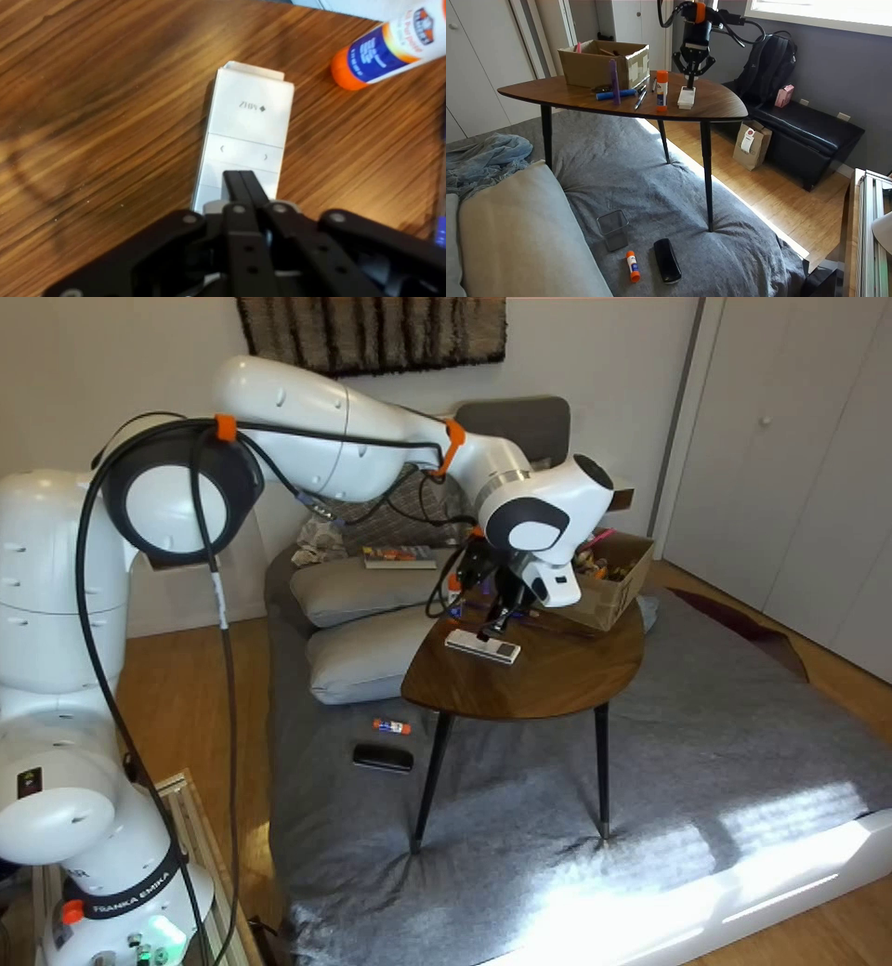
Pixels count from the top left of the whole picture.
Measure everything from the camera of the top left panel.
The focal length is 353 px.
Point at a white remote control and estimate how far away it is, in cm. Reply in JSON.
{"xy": [251, 115], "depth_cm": 19.2}
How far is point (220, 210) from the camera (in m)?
0.14
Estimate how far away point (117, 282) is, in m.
0.09
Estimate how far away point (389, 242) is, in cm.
10.6
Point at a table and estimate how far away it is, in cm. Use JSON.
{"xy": [58, 125], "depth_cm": 19.3}
